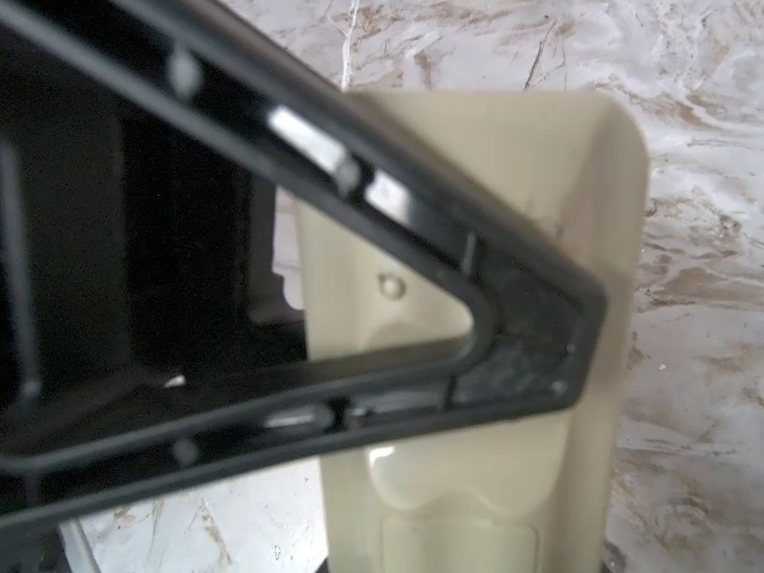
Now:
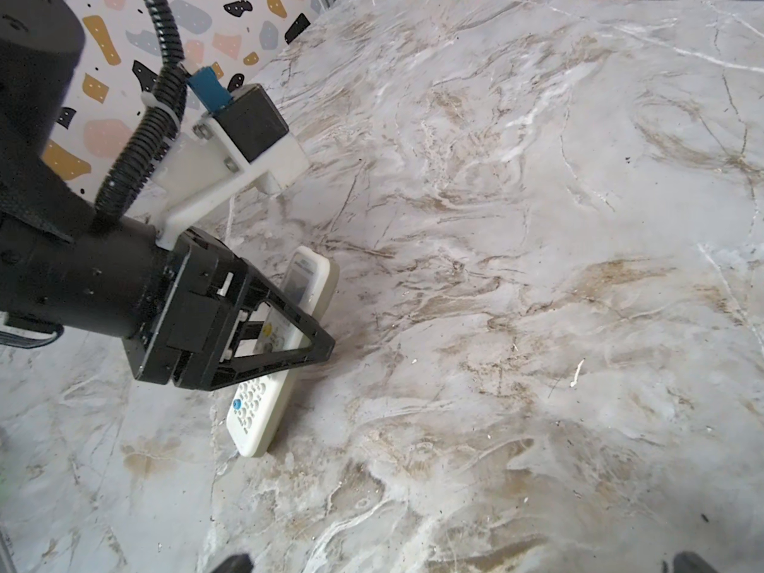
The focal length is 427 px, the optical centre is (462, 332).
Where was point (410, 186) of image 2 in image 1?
[634, 75]
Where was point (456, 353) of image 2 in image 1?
[737, 371]
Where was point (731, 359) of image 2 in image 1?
out of view
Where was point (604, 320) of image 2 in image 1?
out of view
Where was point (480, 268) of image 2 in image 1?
out of view
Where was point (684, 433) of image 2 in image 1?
out of view
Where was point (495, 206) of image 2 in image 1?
out of view
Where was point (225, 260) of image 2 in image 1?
moved
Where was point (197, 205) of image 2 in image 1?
moved
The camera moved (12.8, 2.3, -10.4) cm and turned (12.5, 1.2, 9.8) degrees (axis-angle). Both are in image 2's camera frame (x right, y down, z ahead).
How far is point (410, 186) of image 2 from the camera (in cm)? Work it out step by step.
In image 1: (634, 75)
Lens distortion: small, but non-square pixels can throw off triangulation
Estimated depth ≈ 39.7 cm
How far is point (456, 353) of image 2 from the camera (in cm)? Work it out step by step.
In image 1: (737, 371)
Lens distortion: small
With the camera's turn undone = (737, 371) rotated by (-12.5, -1.2, -9.8) degrees = (744, 418)
Parallax in x = 744 − 456 = 288 px
Pixels from centre = 744 − 462 = 282 px
Depth = (focal length × move right − pixels from centre × move ahead) ÷ parallax = (427 × 12.8 − 282 × (-10.4)) ÷ 288 = (5465.6 − (-2932.8)) ÷ 288 = 8398.4 ÷ 288 = 29.2 cm
